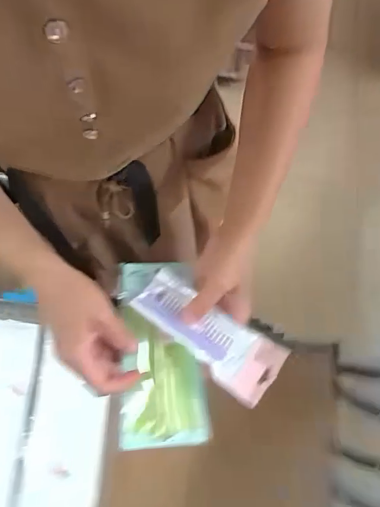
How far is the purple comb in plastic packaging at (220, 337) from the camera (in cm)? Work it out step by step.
Edge pixels: (144, 288), (273, 382)
True size ≈ 15.3 cm
Size in the image = √((273 - 144)² + (382 - 288)²) = 160 px
Focal length ≈ 370 px
Distance = focal length × true size / size in the image = 370 × 15.3 / 160 = 35.4 cm
